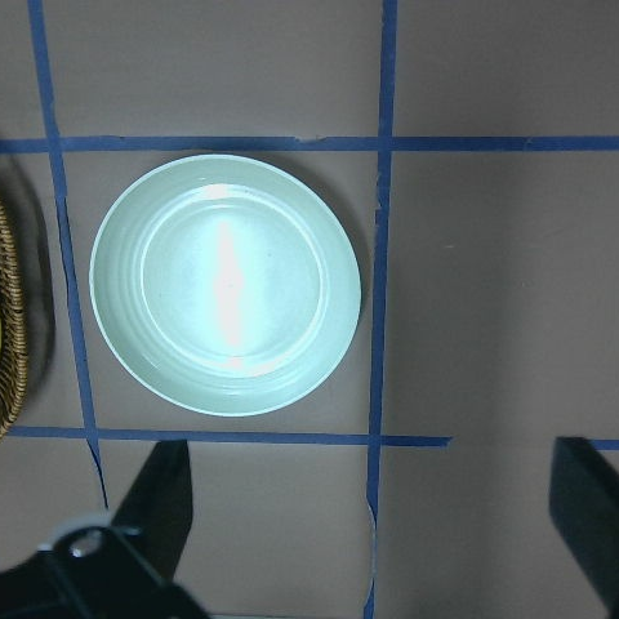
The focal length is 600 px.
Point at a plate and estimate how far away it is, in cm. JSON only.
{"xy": [226, 289], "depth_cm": 45.4}
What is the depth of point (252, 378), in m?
0.469
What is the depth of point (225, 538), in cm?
53.4
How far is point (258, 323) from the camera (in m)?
0.461
